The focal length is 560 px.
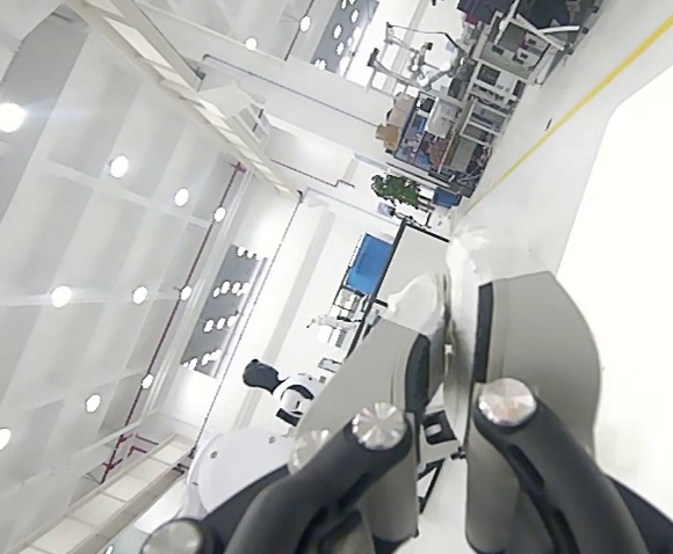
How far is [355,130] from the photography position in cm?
588.9

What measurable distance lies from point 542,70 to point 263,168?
11.296 ft

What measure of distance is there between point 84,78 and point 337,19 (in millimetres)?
3554

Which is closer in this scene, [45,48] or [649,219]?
[649,219]

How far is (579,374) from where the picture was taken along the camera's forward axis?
0.10 meters

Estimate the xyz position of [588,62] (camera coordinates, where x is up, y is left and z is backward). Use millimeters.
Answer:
(1687, -1997, -4102)

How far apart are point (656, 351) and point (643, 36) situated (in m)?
3.31

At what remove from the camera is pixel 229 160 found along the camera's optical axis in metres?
7.33

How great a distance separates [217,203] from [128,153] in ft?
6.25

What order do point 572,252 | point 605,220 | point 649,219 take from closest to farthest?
point 649,219, point 605,220, point 572,252

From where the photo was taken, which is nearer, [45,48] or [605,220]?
[605,220]

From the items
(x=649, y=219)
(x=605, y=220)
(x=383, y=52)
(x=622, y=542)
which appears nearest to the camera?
(x=622, y=542)

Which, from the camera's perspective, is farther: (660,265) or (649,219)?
(649,219)

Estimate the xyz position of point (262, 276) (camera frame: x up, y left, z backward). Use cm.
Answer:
(-0.2, 85.3, -727.0)

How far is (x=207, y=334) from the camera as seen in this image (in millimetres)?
7311

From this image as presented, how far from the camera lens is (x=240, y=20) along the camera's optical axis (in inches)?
237.24

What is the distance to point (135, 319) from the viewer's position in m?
6.84

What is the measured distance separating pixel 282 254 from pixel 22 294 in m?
3.06

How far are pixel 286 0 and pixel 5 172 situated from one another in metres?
3.81

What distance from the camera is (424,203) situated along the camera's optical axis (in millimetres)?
6517

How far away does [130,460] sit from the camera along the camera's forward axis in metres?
7.21

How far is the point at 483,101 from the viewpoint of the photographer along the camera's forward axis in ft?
20.42

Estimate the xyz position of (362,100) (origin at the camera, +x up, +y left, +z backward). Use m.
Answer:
(1.818, -0.322, -5.748)
